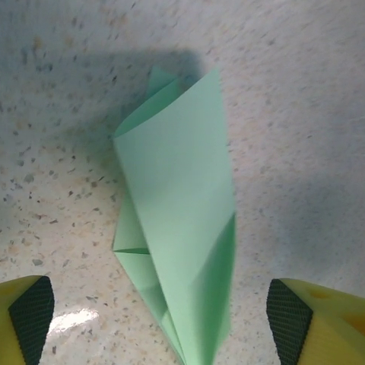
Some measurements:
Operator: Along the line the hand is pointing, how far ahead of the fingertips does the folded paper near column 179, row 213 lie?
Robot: 0.053 m
